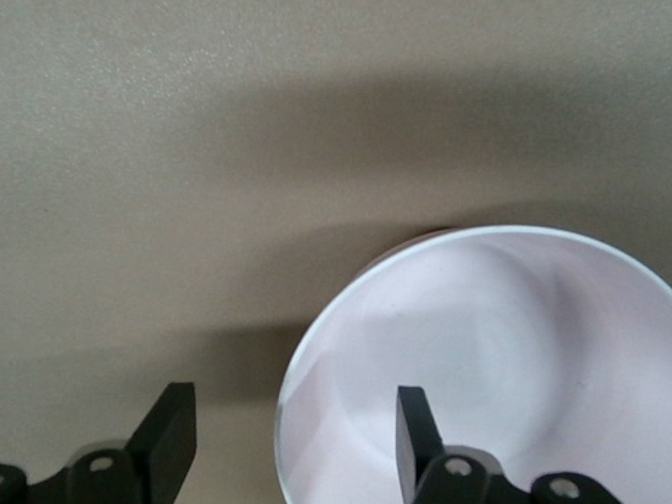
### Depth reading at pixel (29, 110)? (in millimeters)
Relative to the camera, pixel (29, 110) sits at a depth of 167 millimeters.

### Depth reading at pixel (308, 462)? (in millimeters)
Pixel (308, 462) appears at a camera distance of 166 millimeters.

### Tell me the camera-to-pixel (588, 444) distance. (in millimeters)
Along the camera's viewing axis, pixel (588, 444) is 183 millimeters out.

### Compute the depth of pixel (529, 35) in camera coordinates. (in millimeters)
Pixel (529, 35) appears at a camera distance of 164 millimeters.

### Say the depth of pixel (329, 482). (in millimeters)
Along the camera's viewing axis, pixel (329, 482) is 171 millimeters out.

